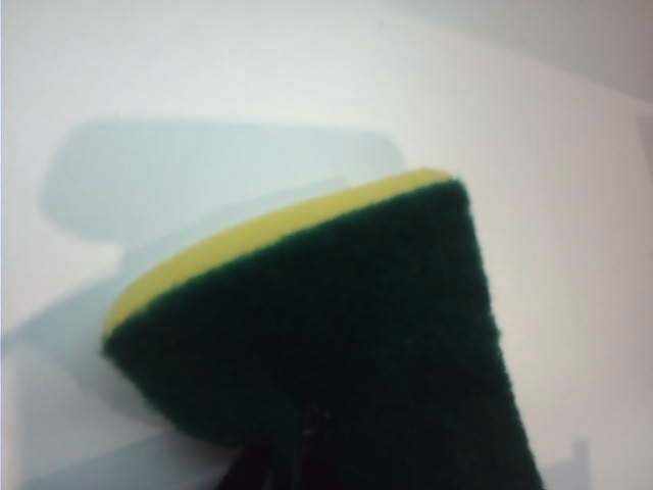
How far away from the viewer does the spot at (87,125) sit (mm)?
90 mm
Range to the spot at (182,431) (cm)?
8.3 cm
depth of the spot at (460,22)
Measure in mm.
121 mm
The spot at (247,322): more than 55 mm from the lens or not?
Yes
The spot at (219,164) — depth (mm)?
98 mm
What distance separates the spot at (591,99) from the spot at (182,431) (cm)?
13.6 cm
